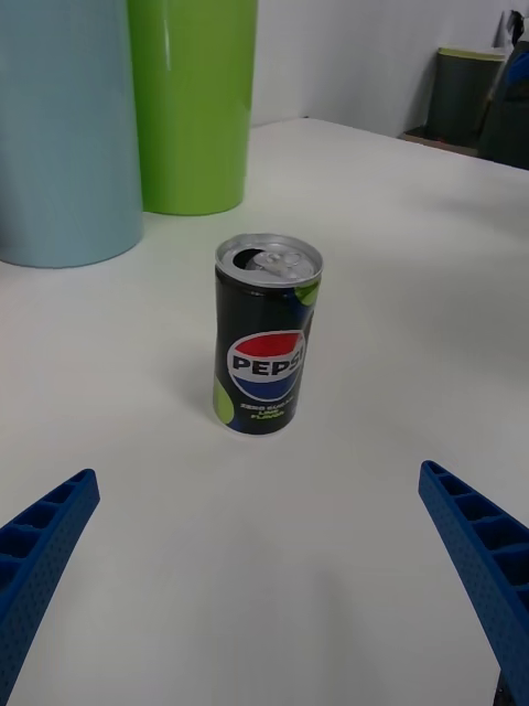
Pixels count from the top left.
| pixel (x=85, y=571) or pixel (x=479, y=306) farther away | Pixel (x=479, y=306). |
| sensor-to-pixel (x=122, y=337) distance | 31.7 cm. |
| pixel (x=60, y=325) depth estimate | 32.2 cm. |
